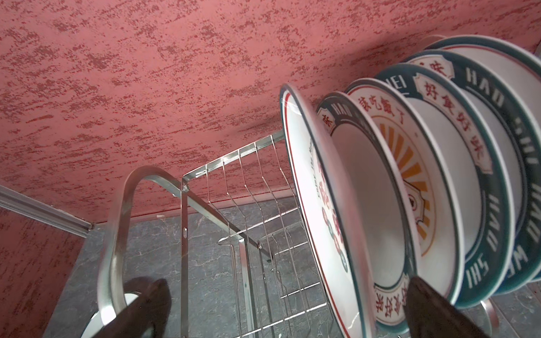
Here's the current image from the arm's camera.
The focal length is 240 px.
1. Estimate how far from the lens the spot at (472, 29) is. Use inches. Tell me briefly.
About 12.3 in.
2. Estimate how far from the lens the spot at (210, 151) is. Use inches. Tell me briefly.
About 21.1 in.
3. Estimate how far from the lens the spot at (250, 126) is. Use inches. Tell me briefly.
About 18.4 in.
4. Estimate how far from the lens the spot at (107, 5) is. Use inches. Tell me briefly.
About 11.8 in.
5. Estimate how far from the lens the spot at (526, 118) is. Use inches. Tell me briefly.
About 4.4 in.
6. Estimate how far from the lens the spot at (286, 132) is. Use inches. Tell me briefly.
About 10.1 in.
